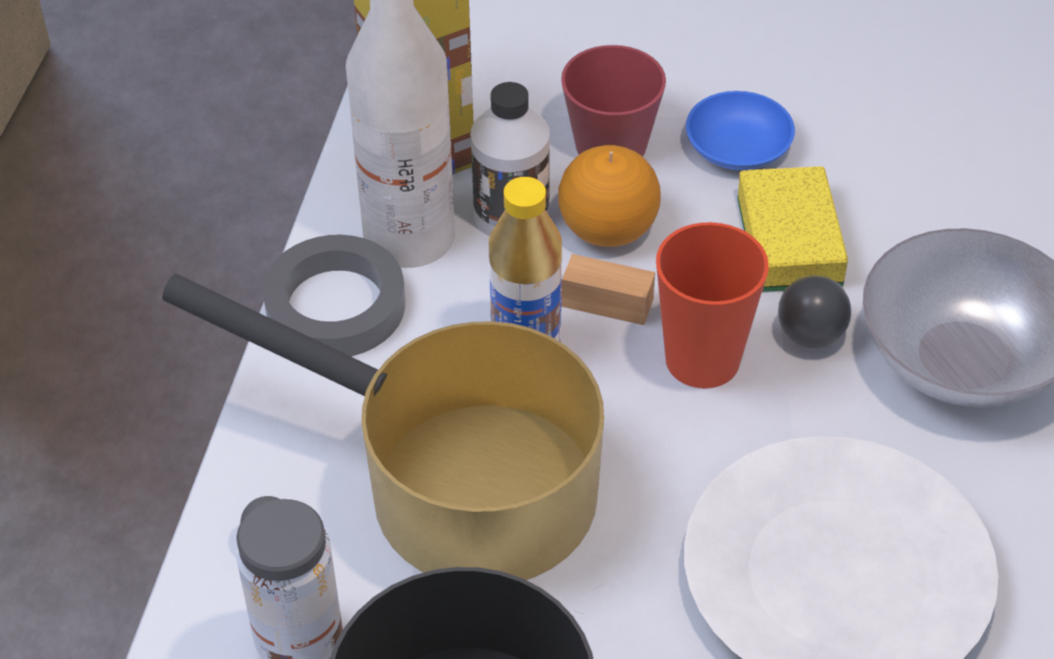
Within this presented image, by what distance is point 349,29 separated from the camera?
119.13 inches

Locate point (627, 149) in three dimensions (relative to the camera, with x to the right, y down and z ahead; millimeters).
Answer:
(82, -145, 1549)

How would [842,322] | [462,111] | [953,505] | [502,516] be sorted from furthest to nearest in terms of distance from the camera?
[462,111]
[842,322]
[953,505]
[502,516]

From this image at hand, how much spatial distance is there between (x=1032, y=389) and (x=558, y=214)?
0.42 meters

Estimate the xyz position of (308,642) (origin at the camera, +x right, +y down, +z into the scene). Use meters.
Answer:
(-0.146, 0.210, 1.283)

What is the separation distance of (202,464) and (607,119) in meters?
0.44

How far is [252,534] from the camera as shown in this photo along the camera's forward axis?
4.053ft

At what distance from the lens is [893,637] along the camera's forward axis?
1.32 metres

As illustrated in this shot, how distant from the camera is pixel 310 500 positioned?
1408mm

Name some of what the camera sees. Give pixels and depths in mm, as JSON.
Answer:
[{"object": "block", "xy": [608, 289], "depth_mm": 1499}, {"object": "cup", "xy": [710, 275], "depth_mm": 1469}]

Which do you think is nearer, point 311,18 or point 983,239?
point 983,239

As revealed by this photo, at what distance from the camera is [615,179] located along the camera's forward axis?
1520 mm

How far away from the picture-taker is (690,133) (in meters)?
1.63

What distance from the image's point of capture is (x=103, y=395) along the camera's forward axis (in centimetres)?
253.8

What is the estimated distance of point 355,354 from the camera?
58.99 inches

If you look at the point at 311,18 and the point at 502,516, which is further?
the point at 311,18

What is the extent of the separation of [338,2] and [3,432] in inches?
37.43

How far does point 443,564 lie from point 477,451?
11.7 centimetres
